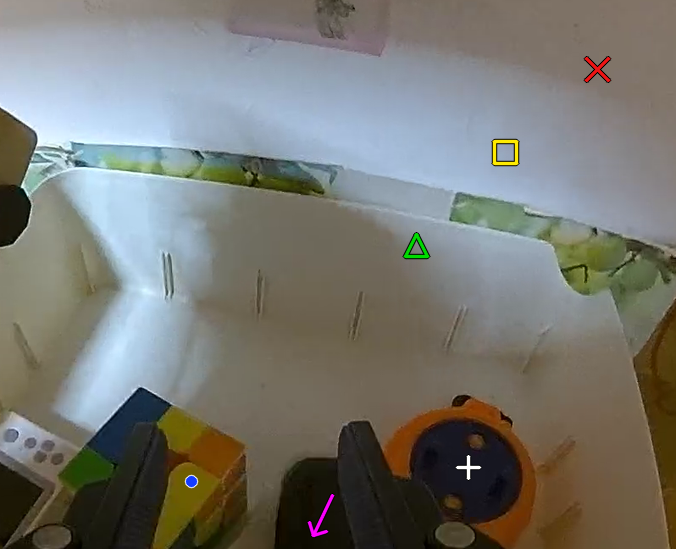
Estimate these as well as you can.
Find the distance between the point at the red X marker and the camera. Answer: roughly 20.5 centimetres
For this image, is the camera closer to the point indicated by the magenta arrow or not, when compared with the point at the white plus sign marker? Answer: yes
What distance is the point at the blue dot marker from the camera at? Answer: roughly 17.3 centimetres
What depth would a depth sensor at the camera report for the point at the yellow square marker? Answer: roughly 23.8 centimetres
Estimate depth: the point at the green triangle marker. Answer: roughly 26.9 centimetres
